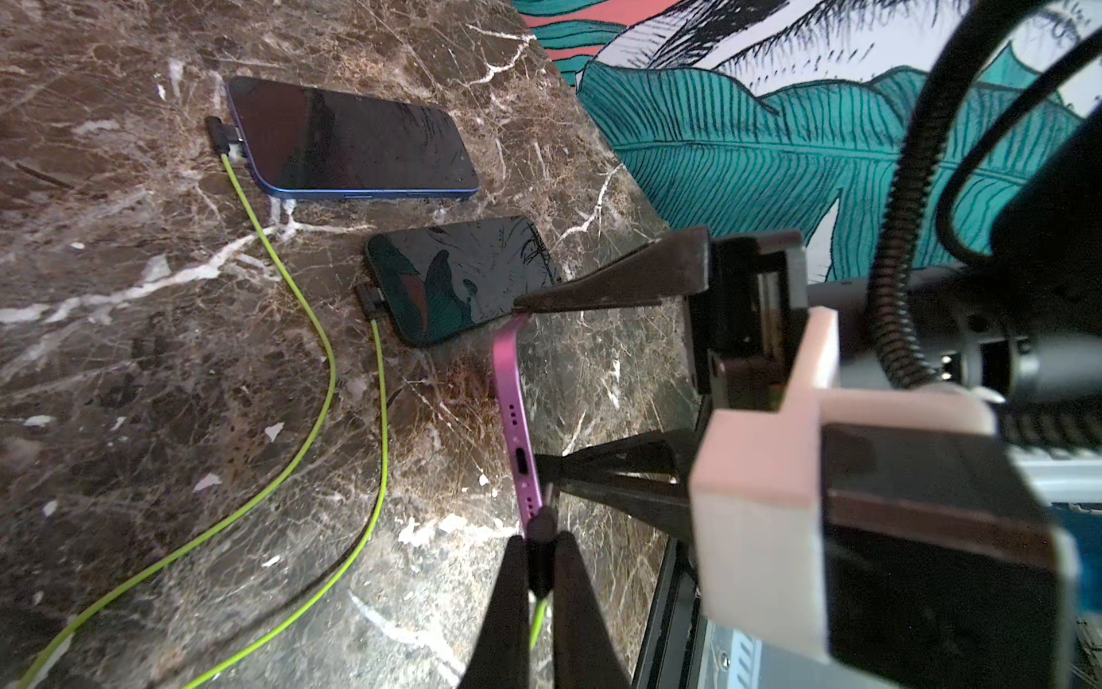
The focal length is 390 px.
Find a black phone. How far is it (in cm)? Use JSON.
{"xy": [453, 274], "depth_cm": 26.4}
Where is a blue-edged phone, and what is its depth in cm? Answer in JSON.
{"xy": [330, 144], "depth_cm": 23.7}
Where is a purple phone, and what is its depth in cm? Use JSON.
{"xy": [507, 369], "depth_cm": 11.2}
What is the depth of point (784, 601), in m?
0.063
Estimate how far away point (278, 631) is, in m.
0.149
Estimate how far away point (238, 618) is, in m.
0.150
